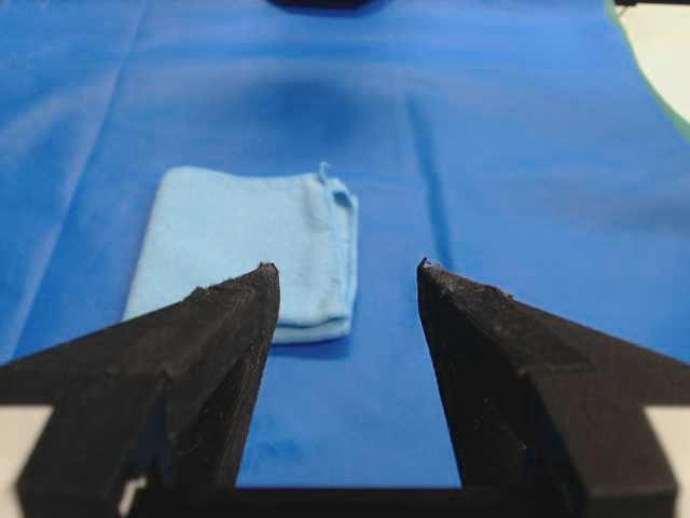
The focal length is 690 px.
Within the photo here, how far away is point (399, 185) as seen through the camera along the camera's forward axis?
52.8 cm

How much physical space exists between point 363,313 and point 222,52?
334 mm

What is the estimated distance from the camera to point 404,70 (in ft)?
2.099

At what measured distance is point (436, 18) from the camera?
71.2 cm

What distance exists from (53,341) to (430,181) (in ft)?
0.960

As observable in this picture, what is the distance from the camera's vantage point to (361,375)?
41.3 cm

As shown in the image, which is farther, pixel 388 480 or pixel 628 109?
pixel 628 109

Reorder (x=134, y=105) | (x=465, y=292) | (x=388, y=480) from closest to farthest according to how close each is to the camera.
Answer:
(x=465, y=292)
(x=388, y=480)
(x=134, y=105)

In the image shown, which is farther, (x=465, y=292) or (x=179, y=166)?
(x=179, y=166)

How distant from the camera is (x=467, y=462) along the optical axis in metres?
0.123

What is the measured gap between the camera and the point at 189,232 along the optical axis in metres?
0.477

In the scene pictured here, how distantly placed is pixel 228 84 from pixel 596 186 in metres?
0.326

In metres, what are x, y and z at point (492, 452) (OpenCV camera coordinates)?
(0.025, 0.031, 0.109)

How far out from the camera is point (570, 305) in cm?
45.2

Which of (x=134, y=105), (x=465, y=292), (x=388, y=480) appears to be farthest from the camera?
(x=134, y=105)

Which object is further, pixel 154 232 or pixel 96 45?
pixel 96 45

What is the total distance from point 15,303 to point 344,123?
29.3 centimetres

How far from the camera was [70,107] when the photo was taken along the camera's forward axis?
582 millimetres

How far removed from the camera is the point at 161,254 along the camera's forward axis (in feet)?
1.516

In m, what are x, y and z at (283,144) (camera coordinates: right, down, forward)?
(-0.041, -0.090, 0.559)

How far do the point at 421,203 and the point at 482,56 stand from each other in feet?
0.742

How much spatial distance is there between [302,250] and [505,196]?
0.165 metres

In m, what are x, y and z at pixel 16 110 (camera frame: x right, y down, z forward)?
(-0.266, -0.121, 0.575)
